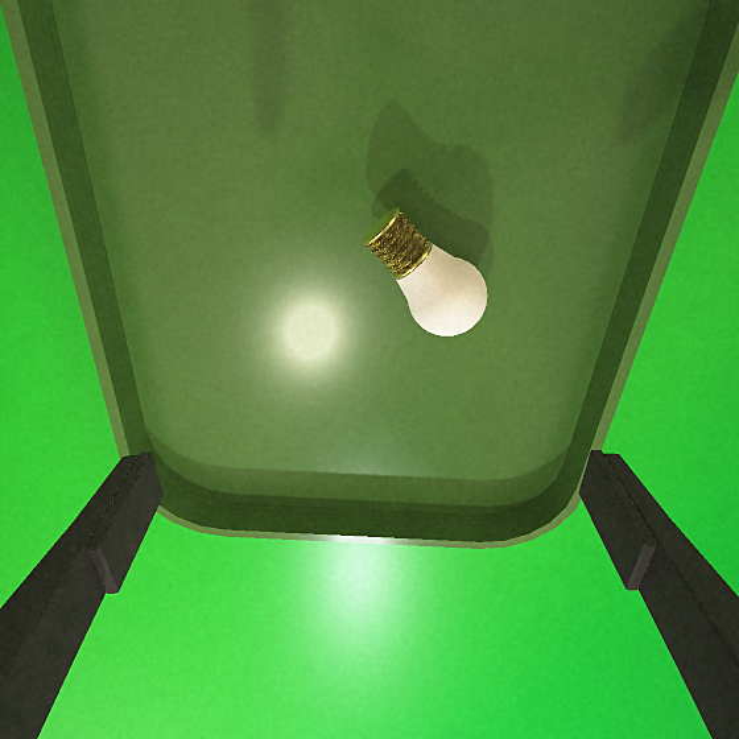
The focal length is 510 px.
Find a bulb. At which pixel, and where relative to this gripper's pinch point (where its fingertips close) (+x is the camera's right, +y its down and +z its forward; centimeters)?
[429, 276], offset (1.9, -5.3, 5.6)

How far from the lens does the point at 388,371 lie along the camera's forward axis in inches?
8.37

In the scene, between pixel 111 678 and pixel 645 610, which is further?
pixel 111 678

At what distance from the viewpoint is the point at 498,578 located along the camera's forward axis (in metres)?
0.284

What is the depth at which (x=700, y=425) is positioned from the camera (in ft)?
0.747

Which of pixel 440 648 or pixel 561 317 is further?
pixel 440 648

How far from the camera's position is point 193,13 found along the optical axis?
151 millimetres

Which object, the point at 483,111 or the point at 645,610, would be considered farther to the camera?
the point at 645,610

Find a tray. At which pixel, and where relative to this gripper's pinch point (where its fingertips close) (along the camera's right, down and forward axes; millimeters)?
(276, 285), offset (-36, -54, 84)

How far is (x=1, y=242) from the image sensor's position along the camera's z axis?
0.626ft

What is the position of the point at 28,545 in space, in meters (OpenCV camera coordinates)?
(-0.186, 0.096, 0.277)

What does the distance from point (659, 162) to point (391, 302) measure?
10.2cm

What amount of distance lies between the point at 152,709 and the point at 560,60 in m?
0.450

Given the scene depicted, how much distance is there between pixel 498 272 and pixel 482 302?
0.081 ft

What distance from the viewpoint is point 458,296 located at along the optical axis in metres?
0.167

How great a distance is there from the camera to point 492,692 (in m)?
0.343

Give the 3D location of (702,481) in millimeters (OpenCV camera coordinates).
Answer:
(160, 54, 244)

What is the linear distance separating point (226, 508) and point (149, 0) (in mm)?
203

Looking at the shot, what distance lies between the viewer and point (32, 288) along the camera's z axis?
0.656 feet
